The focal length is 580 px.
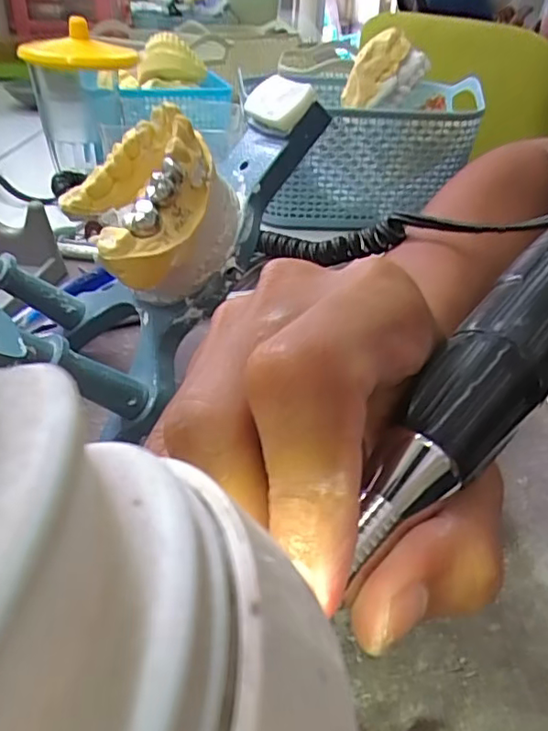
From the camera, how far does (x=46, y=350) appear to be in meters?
0.176

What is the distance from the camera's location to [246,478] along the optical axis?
107mm

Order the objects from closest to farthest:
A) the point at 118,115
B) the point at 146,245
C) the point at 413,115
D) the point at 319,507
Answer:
1. the point at 319,507
2. the point at 146,245
3. the point at 413,115
4. the point at 118,115

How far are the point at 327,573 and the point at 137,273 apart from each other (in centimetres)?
12.0

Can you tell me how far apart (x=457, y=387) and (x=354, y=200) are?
29.7cm

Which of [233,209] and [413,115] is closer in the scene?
[233,209]

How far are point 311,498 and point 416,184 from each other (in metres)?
0.343

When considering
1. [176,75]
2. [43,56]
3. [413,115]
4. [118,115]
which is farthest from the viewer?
[176,75]

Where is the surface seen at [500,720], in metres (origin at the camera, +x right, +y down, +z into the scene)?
(0.056, 0.088, 0.144)

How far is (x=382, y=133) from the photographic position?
373mm

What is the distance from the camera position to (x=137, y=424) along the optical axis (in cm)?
20.4

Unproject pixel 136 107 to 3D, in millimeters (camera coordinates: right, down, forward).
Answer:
(-115, -215, 486)

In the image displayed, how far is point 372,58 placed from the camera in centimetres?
36.3

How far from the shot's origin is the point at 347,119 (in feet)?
1.193

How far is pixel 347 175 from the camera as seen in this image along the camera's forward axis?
390 mm

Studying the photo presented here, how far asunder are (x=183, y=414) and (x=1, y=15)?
1.078 metres

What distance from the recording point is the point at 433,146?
38.2cm

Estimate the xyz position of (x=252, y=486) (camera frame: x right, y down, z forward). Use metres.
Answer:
(-0.004, 0.022, 0.107)

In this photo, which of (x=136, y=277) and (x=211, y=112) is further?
(x=211, y=112)

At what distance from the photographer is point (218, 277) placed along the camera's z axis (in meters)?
0.210

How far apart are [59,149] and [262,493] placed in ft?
1.394

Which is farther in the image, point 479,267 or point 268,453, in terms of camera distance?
point 479,267

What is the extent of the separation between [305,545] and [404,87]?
35.1 centimetres
